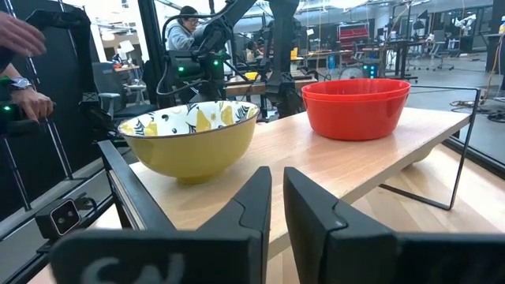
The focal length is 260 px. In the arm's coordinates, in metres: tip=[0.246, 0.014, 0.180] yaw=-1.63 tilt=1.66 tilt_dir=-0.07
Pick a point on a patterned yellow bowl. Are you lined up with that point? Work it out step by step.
Patterned yellow bowl: pixel (189, 138)
Where the gripper would land, going straight down: (283, 275)
Error right in the picture ~ -0.052 m
Error up in the picture ~ 0.064 m
Picture right, in the arm's axes = (cos(yaw), sin(yaw)) = (cos(-1.63), sin(-1.63)) = (-0.059, -0.998)
Picture up, in the arm's axes = (-sin(yaw), cos(yaw)) = (0.998, -0.059)
Move = error right * picture right + error up * picture up = -0.052 * (-0.059, -0.998) + 0.064 * (0.998, -0.059) = (0.067, 0.048) m
Goal = tip + move = (0.246, 0.014) + (0.067, 0.048) = (0.313, 0.062) m
Distance to move = sqrt(0.067**2 + 0.048**2) = 0.082 m
Lined up (within 0.02 m)? 0.082 >= 0.02, so no
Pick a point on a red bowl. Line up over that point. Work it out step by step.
Red bowl: pixel (356, 106)
Where the gripper would land, going straight down: (283, 275)
Error right in the picture ~ 0.093 m
Error up in the picture ~ 0.156 m
Picture right, in the arm's axes = (cos(yaw), sin(yaw)) = (cos(-1.63), sin(-1.63)) = (-0.059, -0.998)
Picture up, in the arm's axes = (-sin(yaw), cos(yaw)) = (0.998, -0.059)
Move = error right * picture right + error up * picture up = 0.093 * (-0.059, -0.998) + 0.156 * (0.998, -0.059) = (0.150, -0.102) m
Goal = tip + move = (0.246, 0.014) + (0.150, -0.102) = (0.396, -0.088) m
Distance to move = sqrt(0.150**2 + (-0.102)**2) = 0.181 m
Already lined up (within 0.02 m)? 0.181 >= 0.02, so no
